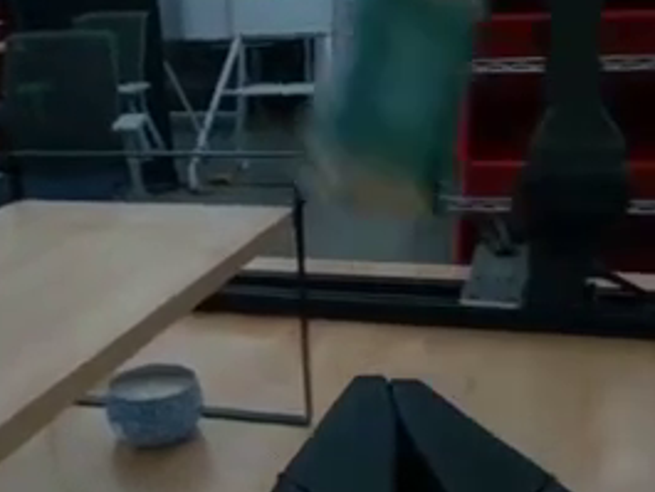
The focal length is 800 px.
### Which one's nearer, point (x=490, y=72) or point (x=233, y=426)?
point (x=233, y=426)

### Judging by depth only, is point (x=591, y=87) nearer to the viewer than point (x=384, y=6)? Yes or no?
No.

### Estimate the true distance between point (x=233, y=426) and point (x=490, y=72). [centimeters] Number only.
149

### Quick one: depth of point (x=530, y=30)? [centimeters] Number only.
179

